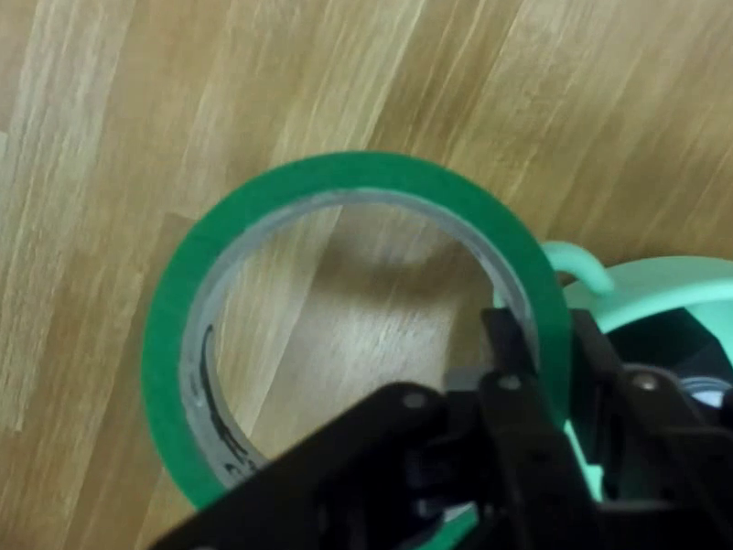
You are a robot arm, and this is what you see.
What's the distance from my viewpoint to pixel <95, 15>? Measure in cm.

roughly 21.8 cm

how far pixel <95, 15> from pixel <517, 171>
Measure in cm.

roughly 14.4 cm

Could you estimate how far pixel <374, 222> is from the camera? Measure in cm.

roughly 23.6 cm

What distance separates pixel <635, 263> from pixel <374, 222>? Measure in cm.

roughly 9.1 cm

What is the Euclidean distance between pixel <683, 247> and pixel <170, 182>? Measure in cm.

roughly 18.0 cm

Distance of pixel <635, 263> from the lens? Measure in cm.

roughly 22.3 cm

